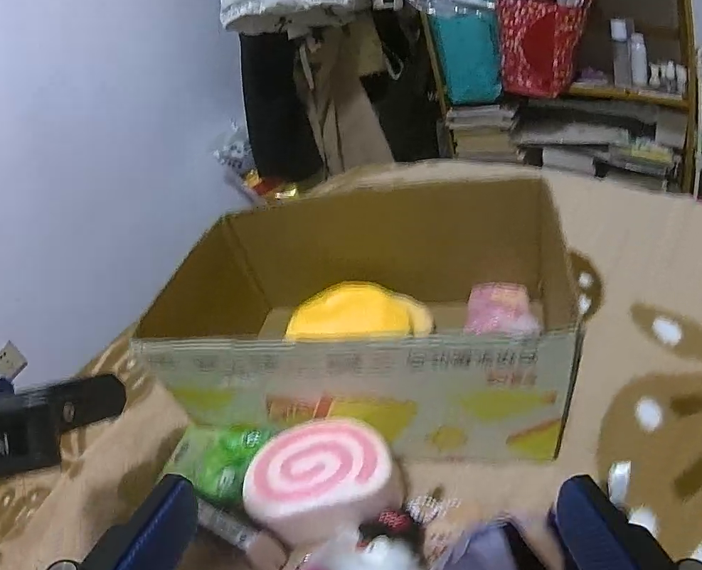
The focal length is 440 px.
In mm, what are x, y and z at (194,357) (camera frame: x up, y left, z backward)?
(-37, 84, -223)

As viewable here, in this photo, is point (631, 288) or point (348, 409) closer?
point (348, 409)

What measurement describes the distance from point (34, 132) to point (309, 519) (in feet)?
3.933

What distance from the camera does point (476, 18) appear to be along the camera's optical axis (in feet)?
2.936

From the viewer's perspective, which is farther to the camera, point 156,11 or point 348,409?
point 156,11

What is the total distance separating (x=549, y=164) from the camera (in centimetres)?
109.0

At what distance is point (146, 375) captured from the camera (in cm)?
41.0

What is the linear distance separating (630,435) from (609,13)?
1.163 meters

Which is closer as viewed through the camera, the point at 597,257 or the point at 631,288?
the point at 631,288

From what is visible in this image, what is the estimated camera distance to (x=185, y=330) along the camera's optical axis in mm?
291

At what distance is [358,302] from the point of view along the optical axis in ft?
1.021

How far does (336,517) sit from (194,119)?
1.293 metres

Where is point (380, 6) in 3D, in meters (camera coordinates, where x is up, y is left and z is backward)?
(0.721, -0.062, -0.961)

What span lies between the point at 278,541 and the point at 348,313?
160 mm

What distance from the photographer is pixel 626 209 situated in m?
0.418

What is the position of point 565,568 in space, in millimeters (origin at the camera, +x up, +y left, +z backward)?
(-123, -95, -147)

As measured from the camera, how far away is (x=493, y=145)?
112.6 centimetres

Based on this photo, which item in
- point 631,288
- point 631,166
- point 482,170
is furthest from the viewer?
point 631,166

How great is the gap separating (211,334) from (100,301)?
40.10 inches

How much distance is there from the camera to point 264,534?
19.6 centimetres

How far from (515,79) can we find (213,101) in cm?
87.3

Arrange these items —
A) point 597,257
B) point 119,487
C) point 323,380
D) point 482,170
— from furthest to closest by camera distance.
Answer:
point 482,170
point 597,257
point 119,487
point 323,380

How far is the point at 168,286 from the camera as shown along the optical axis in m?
0.277
